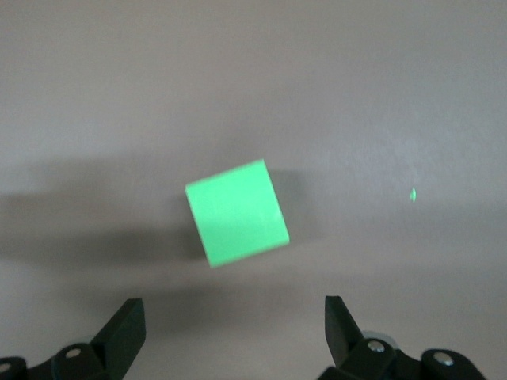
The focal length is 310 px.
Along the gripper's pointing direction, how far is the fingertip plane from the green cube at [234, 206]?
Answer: Approximately 0.056 m
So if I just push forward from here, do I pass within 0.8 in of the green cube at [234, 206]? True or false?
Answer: False
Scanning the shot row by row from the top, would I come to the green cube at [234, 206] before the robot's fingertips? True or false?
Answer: True
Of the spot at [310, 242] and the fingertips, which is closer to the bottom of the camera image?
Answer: The fingertips
